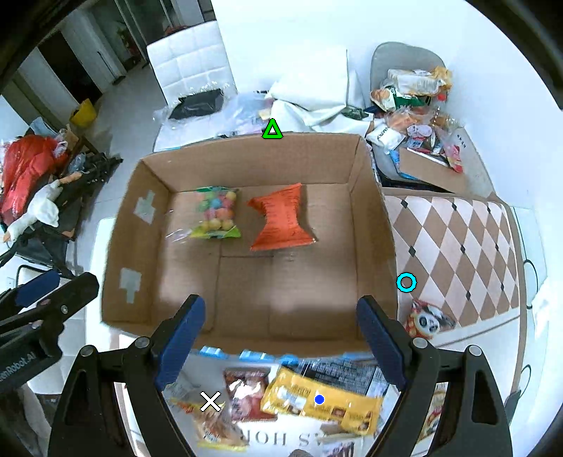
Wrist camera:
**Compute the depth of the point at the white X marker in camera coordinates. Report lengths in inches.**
I'd estimate 9.8 inches.

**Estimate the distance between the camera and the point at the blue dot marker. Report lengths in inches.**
8.5 inches.

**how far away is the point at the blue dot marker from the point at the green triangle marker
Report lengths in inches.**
The distance is about 30.0 inches.

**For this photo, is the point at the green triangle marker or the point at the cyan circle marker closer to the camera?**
The point at the cyan circle marker, by the look of it.

